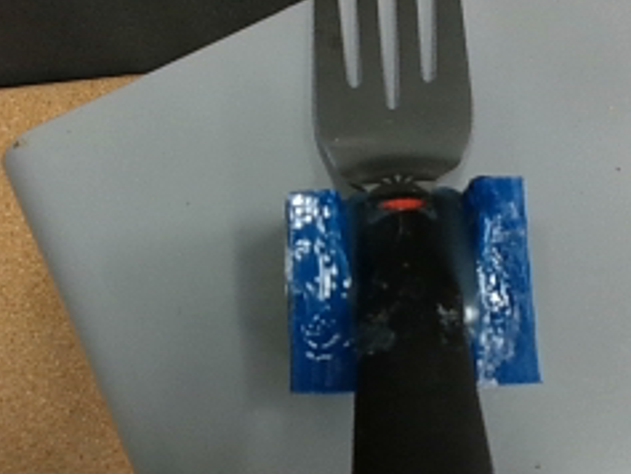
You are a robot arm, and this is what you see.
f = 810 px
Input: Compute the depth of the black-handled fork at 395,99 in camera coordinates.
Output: Roughly 8.8 in.
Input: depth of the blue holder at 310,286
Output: Roughly 6.4 in.
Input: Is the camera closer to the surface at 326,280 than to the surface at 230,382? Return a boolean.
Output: True
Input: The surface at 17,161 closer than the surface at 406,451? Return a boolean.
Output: False
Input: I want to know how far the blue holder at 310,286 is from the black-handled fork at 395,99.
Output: Roughly 3.2 in.
